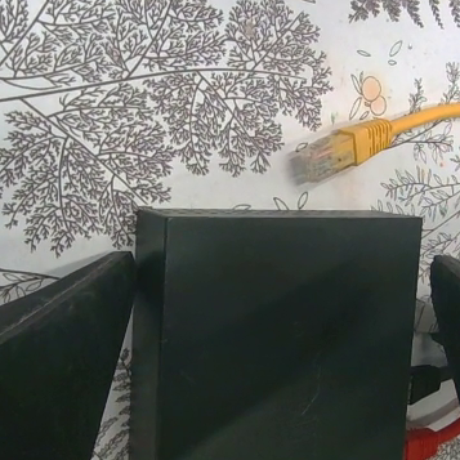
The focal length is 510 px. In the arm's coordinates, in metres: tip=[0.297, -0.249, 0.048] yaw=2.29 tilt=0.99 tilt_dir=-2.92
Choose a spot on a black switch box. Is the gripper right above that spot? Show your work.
Black switch box: pixel (275, 316)
Where the gripper would land: (269, 262)
Gap right in the image: about 0.003 m
Gap up in the image: about -0.017 m
Image right, in the arm's axes = (cos(yaw), sin(yaw)) = (cos(2.29), sin(2.29)) = (-0.659, 0.752)
Image up, in the arm's axes = (-sin(yaw), cos(yaw)) = (-0.752, -0.659)
Move = gap right * image right + gap up * image up = 0.003 * (-0.659, 0.752) + (-0.017) * (-0.752, -0.659) = (0.011, 0.013) m
Goal = tip + move = (0.297, -0.249) + (0.011, 0.013) = (0.308, -0.236) m
Distance to move = sqrt(0.011^2 + 0.013^2) = 0.017 m
Lined up (within 0.02 m)? 0.017 < 0.02, so yes
